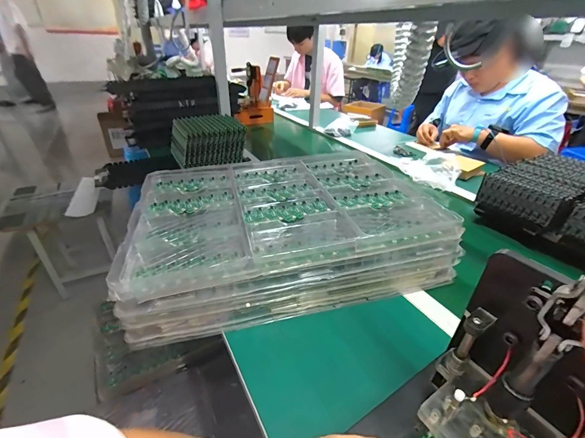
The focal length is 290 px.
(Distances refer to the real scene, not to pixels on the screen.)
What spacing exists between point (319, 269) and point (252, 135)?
1.098 meters

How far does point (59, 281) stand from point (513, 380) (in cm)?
176.2

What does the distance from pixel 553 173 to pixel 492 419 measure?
0.763 m

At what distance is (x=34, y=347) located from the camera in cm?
147.4

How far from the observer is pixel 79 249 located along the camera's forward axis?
1634mm

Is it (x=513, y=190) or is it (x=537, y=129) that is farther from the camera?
(x=537, y=129)

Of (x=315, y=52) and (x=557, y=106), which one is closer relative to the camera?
(x=557, y=106)

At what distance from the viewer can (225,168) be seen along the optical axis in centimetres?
72.3

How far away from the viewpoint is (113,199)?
1.241 m

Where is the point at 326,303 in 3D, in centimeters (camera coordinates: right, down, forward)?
(5.6, 13.8, 47.6)

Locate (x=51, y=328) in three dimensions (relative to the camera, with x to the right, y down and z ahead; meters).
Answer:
(-1.236, 0.562, 1.503)

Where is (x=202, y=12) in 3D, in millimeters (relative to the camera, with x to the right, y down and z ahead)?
(-367, -838, 1189)

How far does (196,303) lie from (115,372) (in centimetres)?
72.3

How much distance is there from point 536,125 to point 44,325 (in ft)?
7.625

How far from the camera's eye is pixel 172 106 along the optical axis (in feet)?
3.667

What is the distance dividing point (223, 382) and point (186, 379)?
0.112 meters

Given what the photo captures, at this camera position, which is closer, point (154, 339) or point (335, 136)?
point (154, 339)

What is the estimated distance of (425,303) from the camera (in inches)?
19.98

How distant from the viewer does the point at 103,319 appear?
1.017 m

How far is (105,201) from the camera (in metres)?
1.239

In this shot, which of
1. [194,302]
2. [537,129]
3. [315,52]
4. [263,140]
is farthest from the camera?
[263,140]

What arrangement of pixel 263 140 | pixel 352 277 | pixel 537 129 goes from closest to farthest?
pixel 352 277 < pixel 537 129 < pixel 263 140

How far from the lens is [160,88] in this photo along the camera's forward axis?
1.142m
